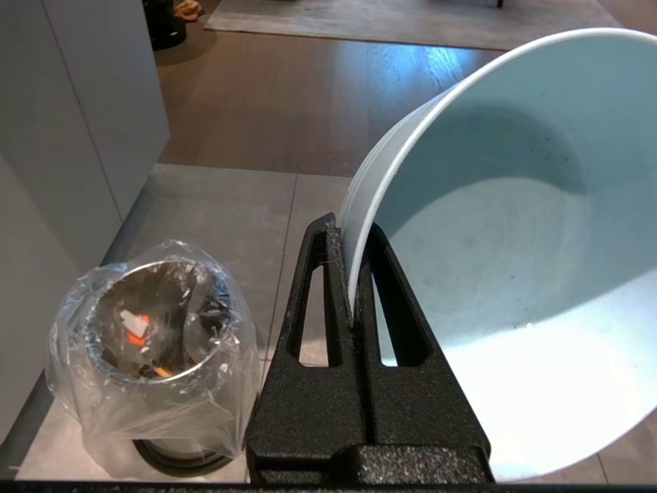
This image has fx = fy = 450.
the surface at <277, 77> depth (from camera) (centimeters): 165.7
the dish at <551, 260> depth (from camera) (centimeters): 20.6
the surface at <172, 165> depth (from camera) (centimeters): 125.3
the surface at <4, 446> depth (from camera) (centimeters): 70.9
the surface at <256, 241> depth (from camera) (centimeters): 107.5
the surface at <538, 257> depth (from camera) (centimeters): 20.7
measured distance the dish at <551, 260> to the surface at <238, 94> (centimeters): 150.5
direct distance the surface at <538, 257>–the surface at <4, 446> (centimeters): 87.8
